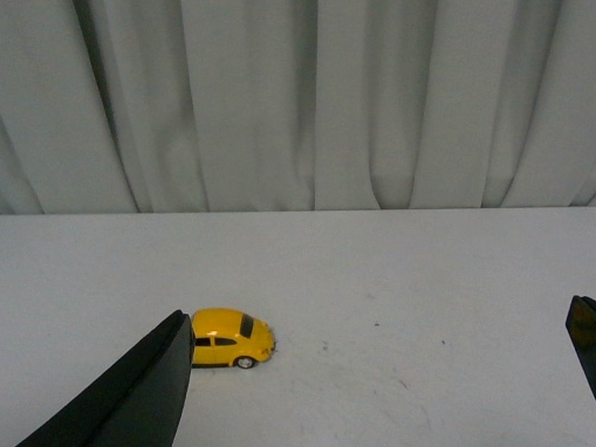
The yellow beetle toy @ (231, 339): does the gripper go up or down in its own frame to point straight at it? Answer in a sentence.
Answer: To aim directly at the yellow beetle toy @ (231, 339), the end effector must shift, in its own frame, down.
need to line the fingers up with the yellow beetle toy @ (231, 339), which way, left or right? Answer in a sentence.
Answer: Relative to my fingers, the yellow beetle toy @ (231, 339) is on my left.
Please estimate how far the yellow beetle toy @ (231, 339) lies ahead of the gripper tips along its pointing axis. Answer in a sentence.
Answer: The fingertips would draw level with the yellow beetle toy @ (231, 339) after a forward move of 7.4 in.
